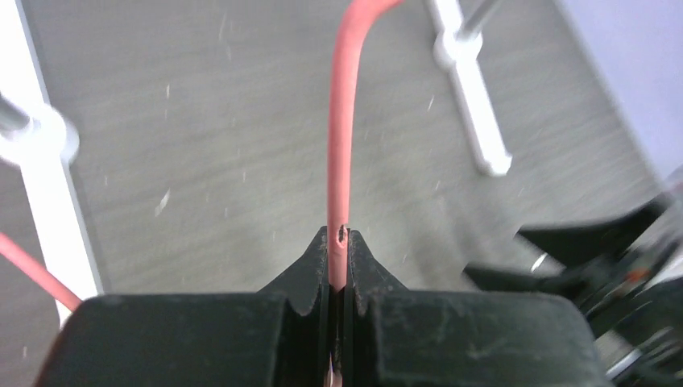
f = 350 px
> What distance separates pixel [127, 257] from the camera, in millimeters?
Approx. 323 mm.
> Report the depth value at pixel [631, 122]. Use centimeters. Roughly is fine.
Approx. 56 cm.
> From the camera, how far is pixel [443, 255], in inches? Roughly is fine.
Approx. 16 in.
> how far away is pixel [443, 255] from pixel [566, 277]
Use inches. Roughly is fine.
Approx. 7 in.
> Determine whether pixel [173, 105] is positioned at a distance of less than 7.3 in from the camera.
No.
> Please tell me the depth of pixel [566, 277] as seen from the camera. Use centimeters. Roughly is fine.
Approx. 23 cm.
